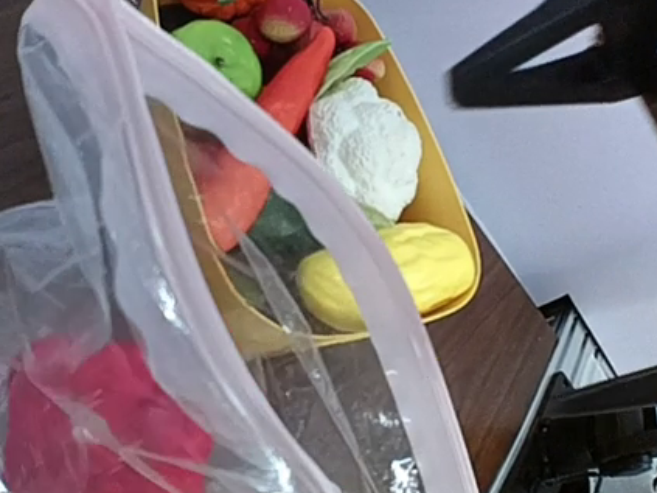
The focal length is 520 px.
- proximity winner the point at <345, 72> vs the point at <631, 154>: point at <345, 72>
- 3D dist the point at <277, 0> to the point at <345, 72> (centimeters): 7.1
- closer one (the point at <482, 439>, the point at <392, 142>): point at <392, 142>
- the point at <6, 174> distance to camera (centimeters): 30.8
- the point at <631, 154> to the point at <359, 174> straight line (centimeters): 37.0
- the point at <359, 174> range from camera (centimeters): 32.4
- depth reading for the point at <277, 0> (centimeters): 33.1
